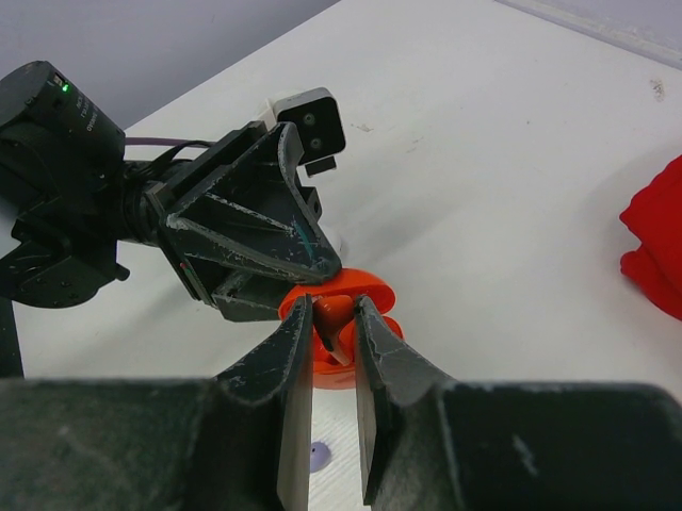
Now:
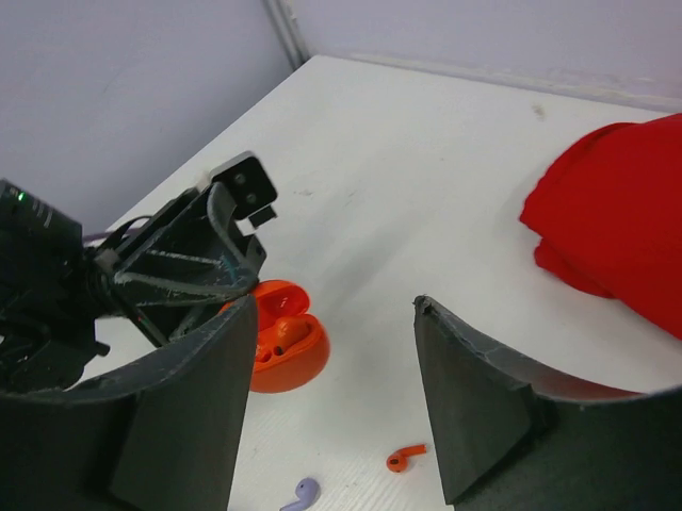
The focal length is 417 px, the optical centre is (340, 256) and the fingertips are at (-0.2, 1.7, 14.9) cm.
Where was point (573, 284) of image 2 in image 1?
[660, 304]
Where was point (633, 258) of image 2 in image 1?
out of view
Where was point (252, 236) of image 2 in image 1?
[312, 190]
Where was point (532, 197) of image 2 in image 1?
[642, 194]
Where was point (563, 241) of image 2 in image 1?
[669, 252]
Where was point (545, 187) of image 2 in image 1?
[661, 186]
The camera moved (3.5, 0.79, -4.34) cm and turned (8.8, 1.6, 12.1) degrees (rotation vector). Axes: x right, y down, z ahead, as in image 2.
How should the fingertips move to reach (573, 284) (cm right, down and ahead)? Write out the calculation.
Same point in image 1: (660, 304)
Lens distortion: small
With the camera's turn undone = (660, 304) rotated by (-8.8, -1.6, -12.1) degrees = (657, 301)
Parallax in x = 657 − 573 = 84 px
Pixels from centre = 657 − 340 = 317 px
Depth = (focal length × move right − pixels from centre × move ahead) / parallax = (417 × 3.5 − 317 × (-4.34)) / 84 = (1459.5 − (-1375.78)) / 84 = 2835.28 / 84 = 33.8 cm
Right of the camera ≈ 19.1 cm
Down from the camera ≈ 2.3 cm
Offset = (right, down, depth) − fingertips = (19.1, 2.3, 33.8) − (-0.2, 1.7, 14.9) = (19.3, 0.6, 18.9) cm
If I closed now, would that point be between the fingertips? no
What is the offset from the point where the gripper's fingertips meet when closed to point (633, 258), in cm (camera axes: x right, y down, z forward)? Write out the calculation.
Same point in image 1: out of view, so can't triangulate
Estimated depth ≈ 28.8 cm
Right of the camera ≈ 20.5 cm
Down from the camera ≈ 0.1 cm
Offset = (right, down, depth) − fingertips = (20.5, 0.1, 28.8) − (-0.2, 1.7, 14.9) = (20.7, -1.6, 13.9) cm
If I closed now, would that point be between the fingertips? no
